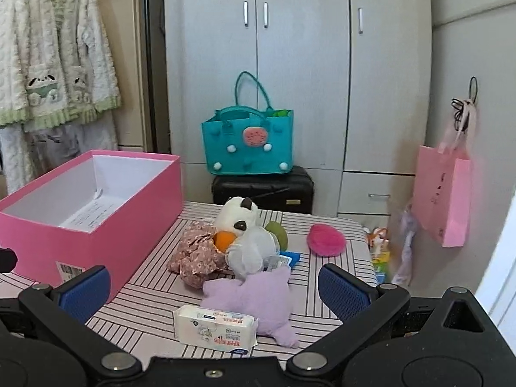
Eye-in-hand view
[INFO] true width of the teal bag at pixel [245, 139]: 29.8 cm.
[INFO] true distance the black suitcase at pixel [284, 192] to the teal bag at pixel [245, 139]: 21.8 cm.
